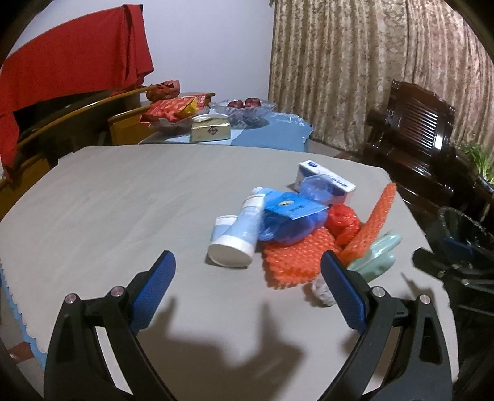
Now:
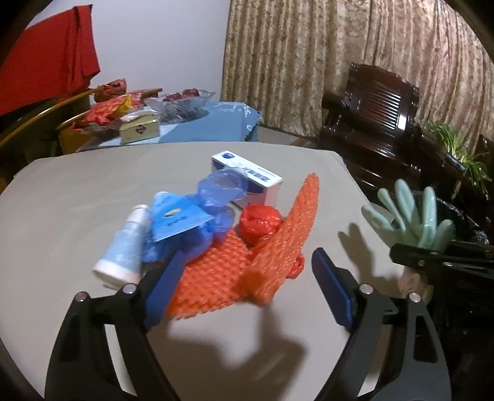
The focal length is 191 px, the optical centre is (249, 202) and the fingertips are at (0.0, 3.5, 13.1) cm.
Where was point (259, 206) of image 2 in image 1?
[342, 206]
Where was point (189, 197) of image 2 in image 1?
[292, 193]
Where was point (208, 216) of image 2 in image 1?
[323, 207]
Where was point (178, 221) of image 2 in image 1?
[297, 209]
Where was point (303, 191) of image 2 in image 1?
[385, 196]
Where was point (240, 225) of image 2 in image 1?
[328, 219]
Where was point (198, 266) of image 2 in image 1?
[300, 247]
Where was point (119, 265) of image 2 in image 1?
[244, 240]
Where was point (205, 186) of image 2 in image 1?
[309, 187]
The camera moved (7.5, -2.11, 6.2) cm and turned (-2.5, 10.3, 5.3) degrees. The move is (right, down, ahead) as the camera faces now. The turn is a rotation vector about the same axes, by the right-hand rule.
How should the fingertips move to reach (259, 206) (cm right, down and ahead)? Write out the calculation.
In image 1: (342, 206)
Lens distortion: too large to triangulate
Estimated depth ≈ 20.8 cm
Right of the camera = (x - centre x) * depth / focal length = (259 - 249) * 20.8 / 191 = 1.1 cm
Down from the camera = (y - centre y) * depth / focal length = (206 - 202) * 20.8 / 191 = 0.4 cm
From the fingertips = (right, down, depth) - fingertips = (1.1, 0.4, 20.8) - (0.0, 3.5, 13.1) = (1.1, -3.1, 7.7) cm
Between the fingers? no
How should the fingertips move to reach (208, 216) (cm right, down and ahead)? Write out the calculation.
In image 1: (323, 207)
Lens distortion: too large to triangulate
Estimated depth ≈ 14.4 cm
Right of the camera = (x - centre x) * depth / focal length = (208 - 249) * 14.4 / 191 = -3.1 cm
Down from the camera = (y - centre y) * depth / focal length = (216 - 202) * 14.4 / 191 = 1.1 cm
From the fingertips = (right, down, depth) - fingertips = (-3.1, 1.1, 14.4) - (0.0, 3.5, 13.1) = (-3.1, -2.4, 1.3) cm
Between the fingers? no
